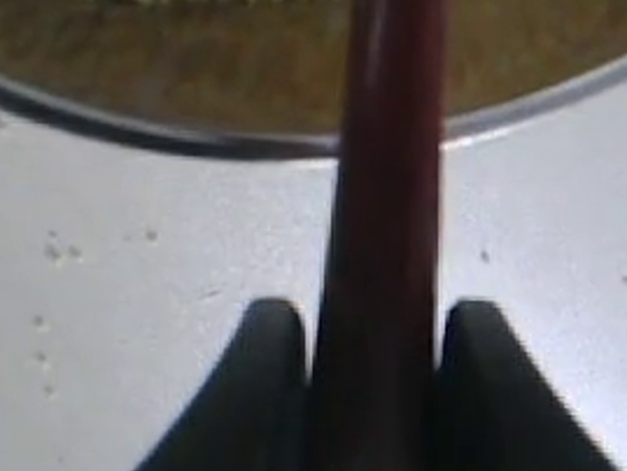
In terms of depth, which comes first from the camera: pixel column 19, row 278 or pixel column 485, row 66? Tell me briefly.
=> Going with pixel column 485, row 66.
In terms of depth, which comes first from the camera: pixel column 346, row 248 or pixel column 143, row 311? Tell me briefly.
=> Going with pixel column 346, row 248.
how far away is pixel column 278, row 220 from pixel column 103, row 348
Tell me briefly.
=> Around 1.7 in.
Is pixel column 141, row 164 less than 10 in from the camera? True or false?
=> true
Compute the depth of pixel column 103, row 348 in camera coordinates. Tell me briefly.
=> About 9.1 in.
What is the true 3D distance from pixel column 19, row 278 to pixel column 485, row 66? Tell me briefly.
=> Roughly 4.4 in.
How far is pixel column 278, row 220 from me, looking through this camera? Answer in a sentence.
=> The camera is 8.7 in from pixel column 278, row 220.
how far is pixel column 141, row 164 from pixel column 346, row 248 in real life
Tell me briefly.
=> Best guess: 4.1 in.
